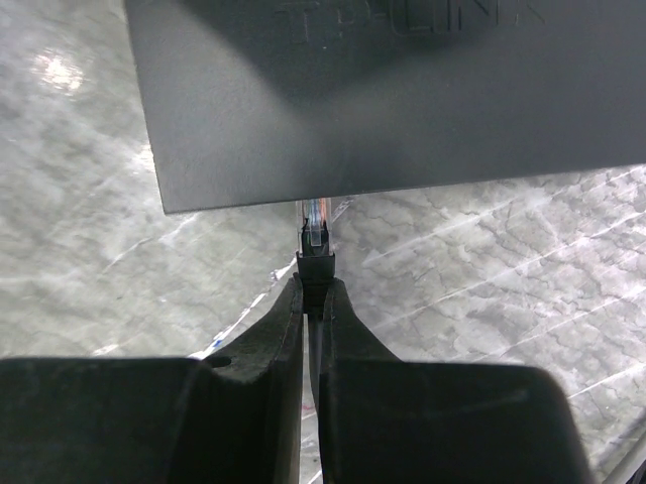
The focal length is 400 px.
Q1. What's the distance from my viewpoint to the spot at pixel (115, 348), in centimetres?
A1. About 16 centimetres.

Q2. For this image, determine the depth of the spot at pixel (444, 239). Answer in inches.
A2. About 6 inches.

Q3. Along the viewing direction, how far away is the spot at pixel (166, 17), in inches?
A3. About 4 inches.

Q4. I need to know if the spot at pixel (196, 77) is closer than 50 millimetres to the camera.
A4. No.

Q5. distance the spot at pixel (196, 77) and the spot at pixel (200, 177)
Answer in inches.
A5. About 1 inch.

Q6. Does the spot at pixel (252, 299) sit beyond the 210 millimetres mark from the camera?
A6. No.

